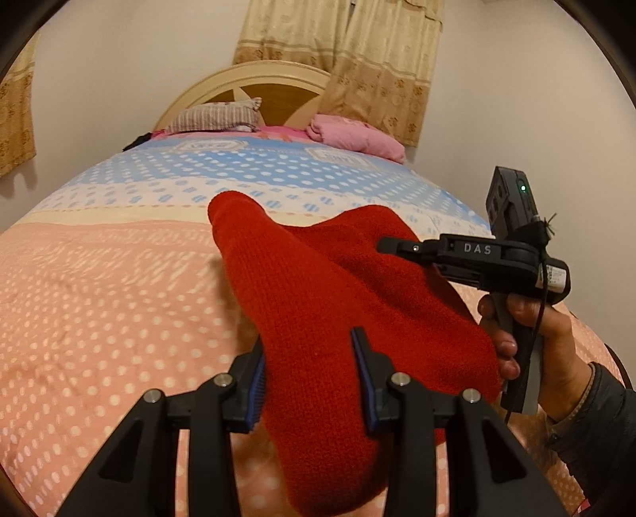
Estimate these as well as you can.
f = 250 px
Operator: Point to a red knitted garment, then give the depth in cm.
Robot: (318, 302), 11.9 cm
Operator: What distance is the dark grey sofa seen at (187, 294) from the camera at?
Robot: dark grey sofa not visible
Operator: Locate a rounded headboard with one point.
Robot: (254, 80)
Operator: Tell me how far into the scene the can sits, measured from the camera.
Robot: not in frame
